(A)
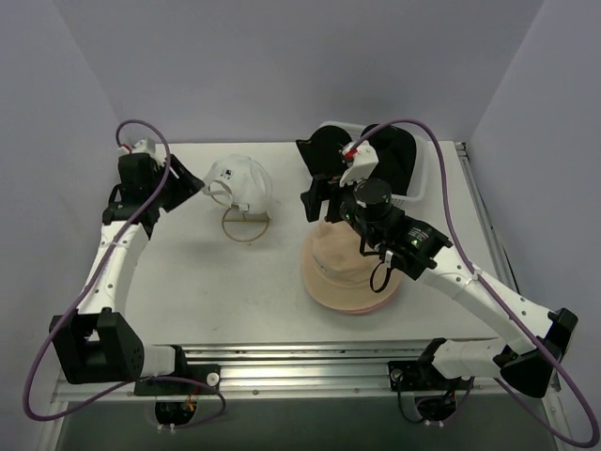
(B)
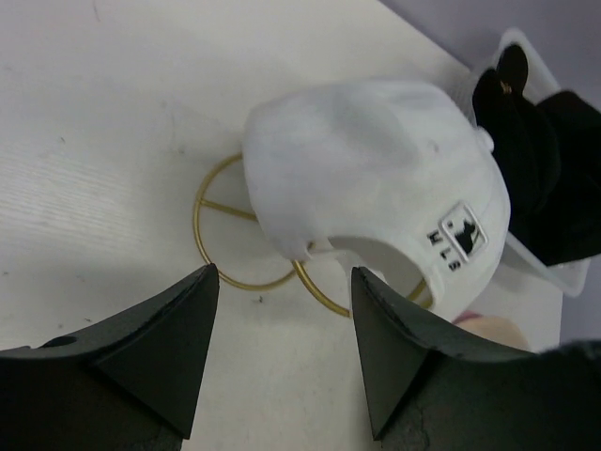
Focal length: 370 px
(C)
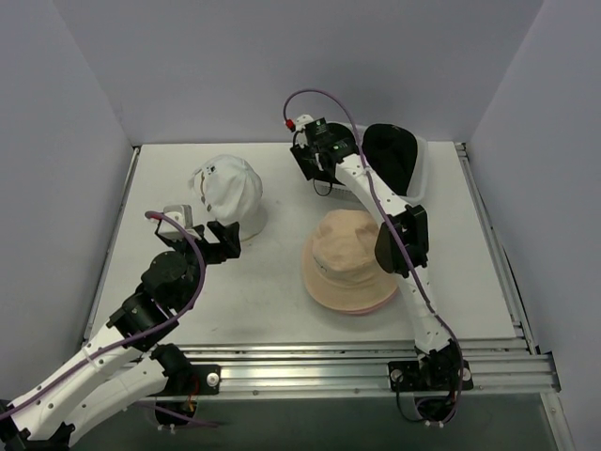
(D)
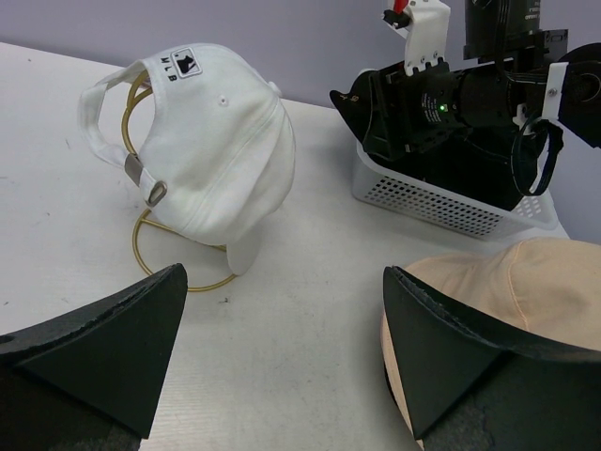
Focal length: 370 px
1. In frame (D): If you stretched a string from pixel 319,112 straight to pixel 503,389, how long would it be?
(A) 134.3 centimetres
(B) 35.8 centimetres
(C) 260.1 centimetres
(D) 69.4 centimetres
D
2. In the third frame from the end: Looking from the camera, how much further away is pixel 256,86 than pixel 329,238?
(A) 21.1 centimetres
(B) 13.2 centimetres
A
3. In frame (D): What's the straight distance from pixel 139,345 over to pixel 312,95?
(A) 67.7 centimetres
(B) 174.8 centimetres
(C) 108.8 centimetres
A
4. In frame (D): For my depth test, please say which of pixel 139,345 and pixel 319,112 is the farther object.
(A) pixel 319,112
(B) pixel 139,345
A
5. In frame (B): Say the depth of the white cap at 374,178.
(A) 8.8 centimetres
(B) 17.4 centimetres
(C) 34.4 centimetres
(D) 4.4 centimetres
B
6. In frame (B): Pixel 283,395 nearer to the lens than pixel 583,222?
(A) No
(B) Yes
B
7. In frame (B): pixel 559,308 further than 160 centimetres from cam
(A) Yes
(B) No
B
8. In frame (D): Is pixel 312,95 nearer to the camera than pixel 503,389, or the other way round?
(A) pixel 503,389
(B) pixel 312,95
A
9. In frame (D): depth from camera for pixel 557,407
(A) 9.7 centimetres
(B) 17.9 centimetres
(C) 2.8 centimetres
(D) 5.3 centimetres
D
